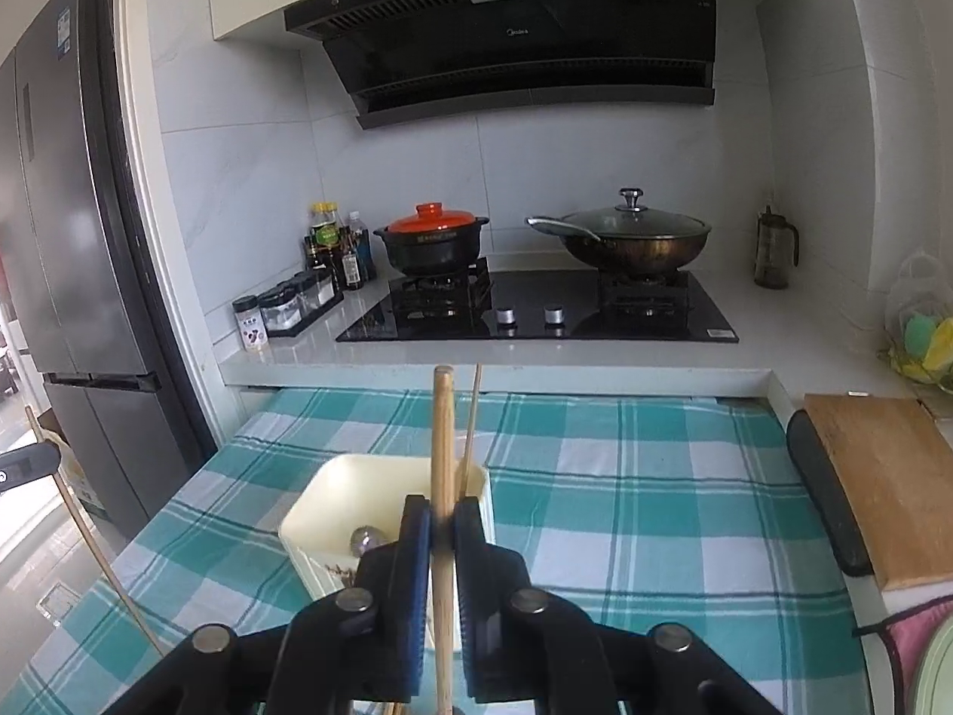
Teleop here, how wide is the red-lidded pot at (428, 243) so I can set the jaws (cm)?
20.7 centimeters or so.

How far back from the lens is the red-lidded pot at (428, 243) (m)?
0.902 meters from the camera.

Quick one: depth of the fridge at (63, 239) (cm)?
The depth is 82.6 centimeters.

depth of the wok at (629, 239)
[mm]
Maybe 720 millimeters.

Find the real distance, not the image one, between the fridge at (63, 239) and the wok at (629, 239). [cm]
Around 126.4 centimeters, point to point.

